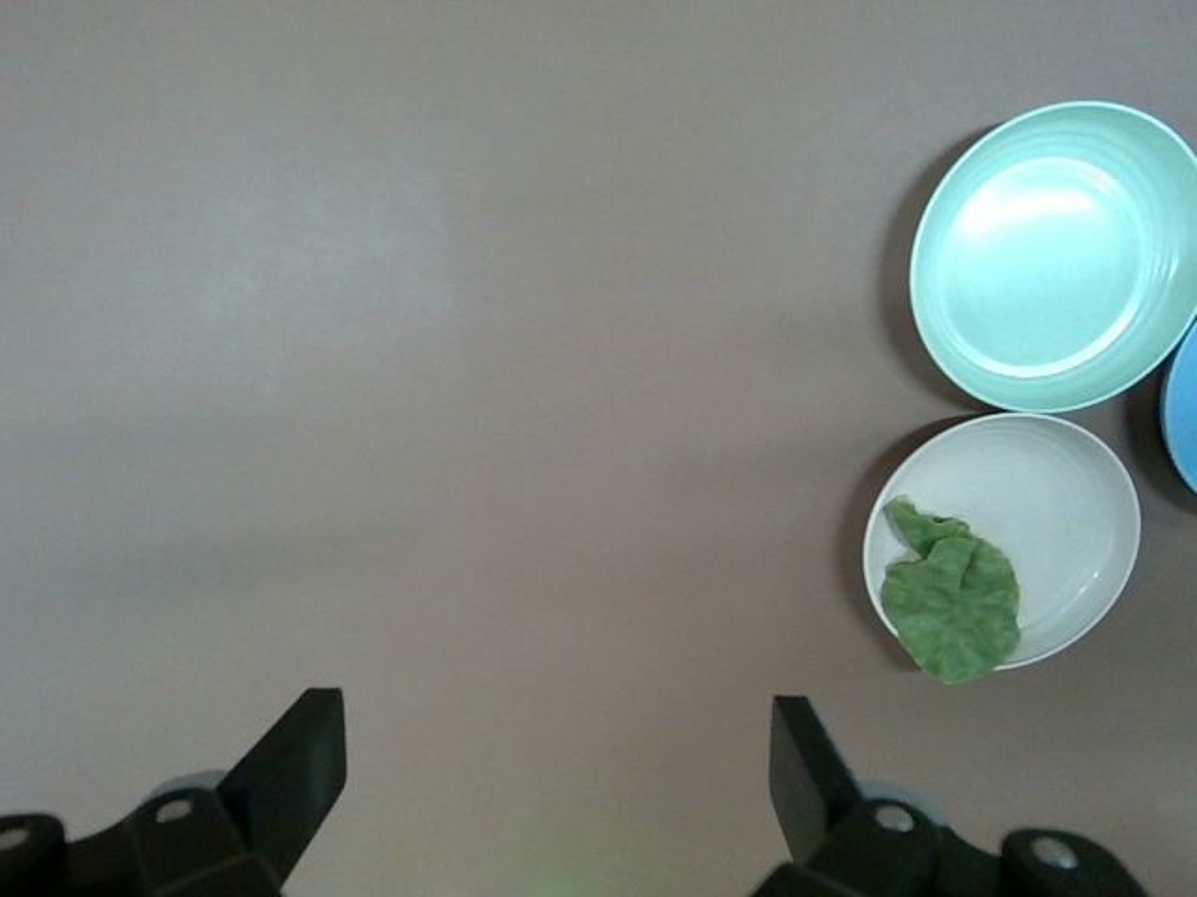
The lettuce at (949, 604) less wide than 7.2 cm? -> nope
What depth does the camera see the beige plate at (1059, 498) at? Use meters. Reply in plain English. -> The beige plate at (1059, 498) lies at roughly 0.530 m from the camera.
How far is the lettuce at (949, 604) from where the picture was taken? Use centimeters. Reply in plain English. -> The lettuce at (949, 604) has a depth from the camera of 53.7 cm.
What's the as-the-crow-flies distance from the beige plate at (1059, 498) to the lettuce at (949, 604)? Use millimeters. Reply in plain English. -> Between the beige plate at (1059, 498) and the lettuce at (949, 604), the distance is 112 mm.
